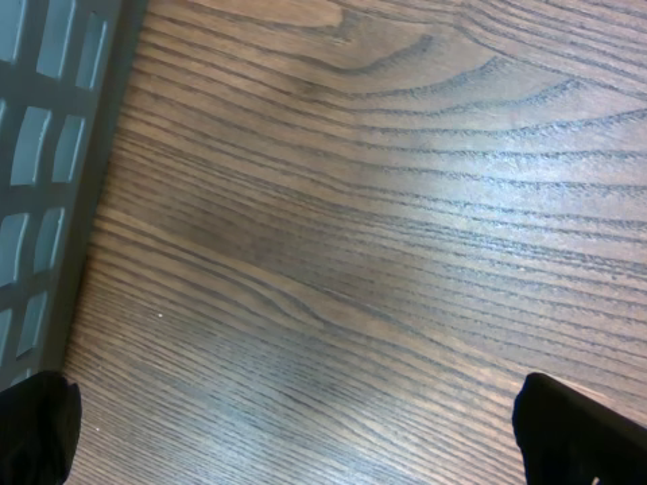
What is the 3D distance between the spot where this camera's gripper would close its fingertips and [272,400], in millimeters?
132

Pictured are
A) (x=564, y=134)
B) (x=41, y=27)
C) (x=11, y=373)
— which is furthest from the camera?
(x=564, y=134)

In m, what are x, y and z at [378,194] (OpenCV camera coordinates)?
(0.024, -0.022, 0.201)

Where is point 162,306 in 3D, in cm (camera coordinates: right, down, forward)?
(-8.2, 3.3, 21.7)

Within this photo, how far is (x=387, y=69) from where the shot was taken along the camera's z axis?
19.4 cm

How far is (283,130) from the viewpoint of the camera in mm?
201

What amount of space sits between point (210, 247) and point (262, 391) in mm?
77

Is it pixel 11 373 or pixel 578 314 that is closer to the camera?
pixel 11 373

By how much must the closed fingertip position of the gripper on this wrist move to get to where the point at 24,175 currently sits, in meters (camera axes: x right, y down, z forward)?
(-0.088, -0.056, 0.039)

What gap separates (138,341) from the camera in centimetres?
22.0

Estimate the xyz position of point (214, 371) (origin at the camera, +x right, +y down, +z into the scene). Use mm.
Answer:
(-55, 66, 219)

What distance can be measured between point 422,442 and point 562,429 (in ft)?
0.479

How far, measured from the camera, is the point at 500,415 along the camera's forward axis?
20.9cm

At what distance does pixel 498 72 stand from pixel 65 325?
0.237 m

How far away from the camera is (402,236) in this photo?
20.3cm

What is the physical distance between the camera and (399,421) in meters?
0.214

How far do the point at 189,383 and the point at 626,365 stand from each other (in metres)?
0.202

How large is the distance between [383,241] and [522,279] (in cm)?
6.2

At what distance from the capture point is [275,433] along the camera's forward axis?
8.67 inches

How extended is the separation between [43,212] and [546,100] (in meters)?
0.205

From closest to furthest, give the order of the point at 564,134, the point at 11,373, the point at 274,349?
the point at 11,373 < the point at 564,134 < the point at 274,349

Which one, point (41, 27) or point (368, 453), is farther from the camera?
point (368, 453)

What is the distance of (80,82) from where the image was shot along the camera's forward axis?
0.148 meters

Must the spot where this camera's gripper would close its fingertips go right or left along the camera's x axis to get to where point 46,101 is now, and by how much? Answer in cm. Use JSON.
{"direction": "left", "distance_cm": 7.9}

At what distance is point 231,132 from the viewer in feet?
0.666

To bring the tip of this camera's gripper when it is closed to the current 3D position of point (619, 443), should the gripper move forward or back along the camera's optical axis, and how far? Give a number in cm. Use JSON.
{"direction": "back", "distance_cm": 2.5}

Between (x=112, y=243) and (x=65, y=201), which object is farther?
(x=112, y=243)
